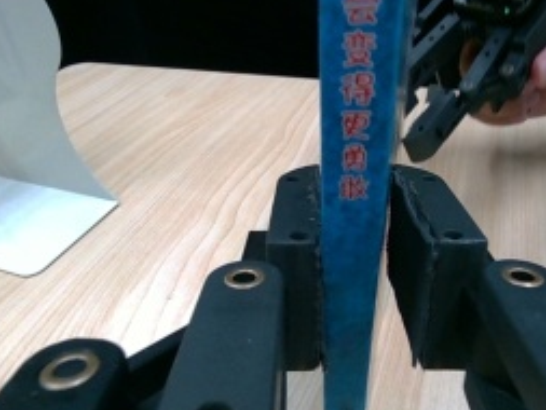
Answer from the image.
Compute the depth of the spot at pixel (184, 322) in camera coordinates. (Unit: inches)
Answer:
10.5
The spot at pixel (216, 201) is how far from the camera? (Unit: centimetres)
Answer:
36.3
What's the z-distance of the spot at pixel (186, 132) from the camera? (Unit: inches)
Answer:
18.2
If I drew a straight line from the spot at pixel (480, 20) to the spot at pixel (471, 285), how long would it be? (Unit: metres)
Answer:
0.249
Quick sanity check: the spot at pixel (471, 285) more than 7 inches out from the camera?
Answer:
No.
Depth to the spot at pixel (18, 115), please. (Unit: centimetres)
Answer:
36.1
